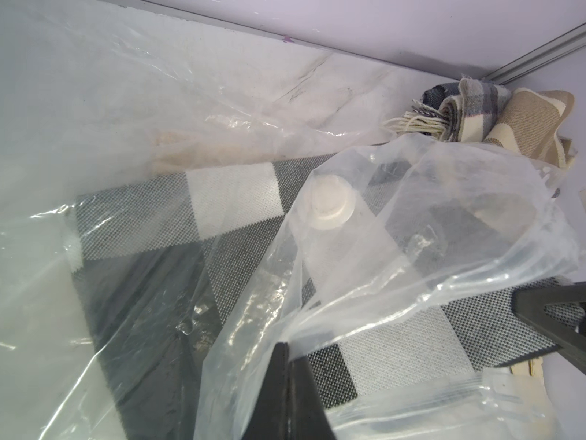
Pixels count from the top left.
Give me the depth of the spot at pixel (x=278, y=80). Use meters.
0.285 m
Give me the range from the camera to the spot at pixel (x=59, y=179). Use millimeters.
185 mm
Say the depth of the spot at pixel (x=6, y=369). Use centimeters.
16.6 cm
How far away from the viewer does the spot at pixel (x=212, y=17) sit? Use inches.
10.5 in
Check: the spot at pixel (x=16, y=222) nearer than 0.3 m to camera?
yes
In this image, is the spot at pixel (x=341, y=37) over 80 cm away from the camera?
no
